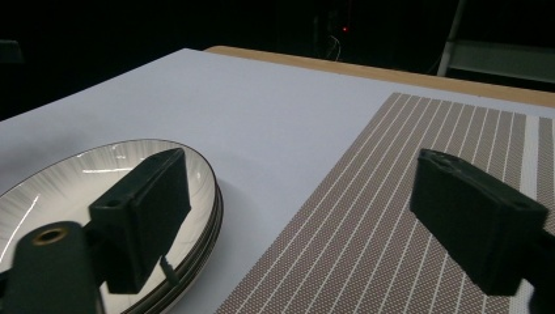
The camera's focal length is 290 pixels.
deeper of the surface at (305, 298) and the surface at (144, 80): The surface at (144, 80)
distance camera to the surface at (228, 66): 21.6 inches
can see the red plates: No
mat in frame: Yes
